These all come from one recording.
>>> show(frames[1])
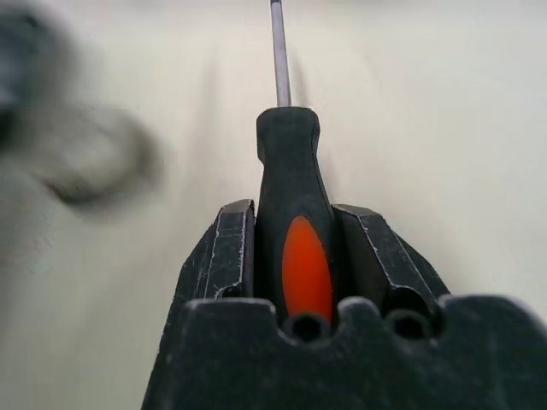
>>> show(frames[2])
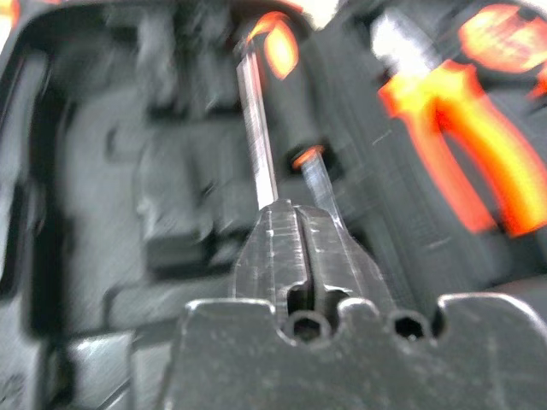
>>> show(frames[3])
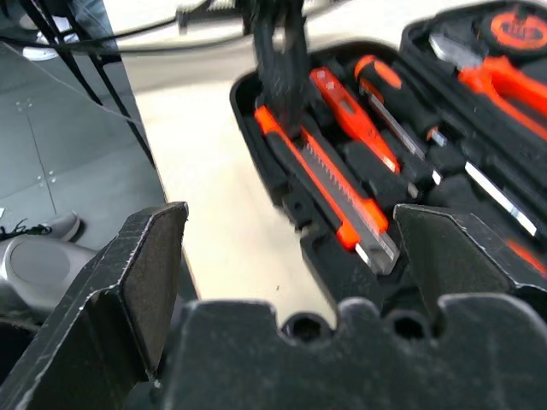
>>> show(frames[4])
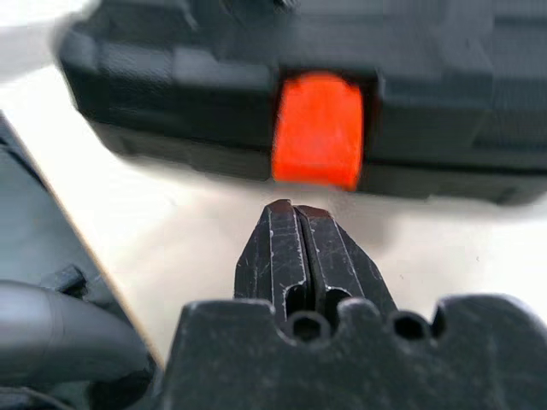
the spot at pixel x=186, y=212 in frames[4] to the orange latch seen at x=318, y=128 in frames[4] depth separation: 5.3 cm
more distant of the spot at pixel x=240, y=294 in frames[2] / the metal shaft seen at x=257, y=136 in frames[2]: the metal shaft seen at x=257, y=136 in frames[2]
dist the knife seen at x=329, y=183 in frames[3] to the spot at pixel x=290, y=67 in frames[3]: 7.3 cm
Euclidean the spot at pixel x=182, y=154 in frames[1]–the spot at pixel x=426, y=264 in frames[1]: 11.0 cm
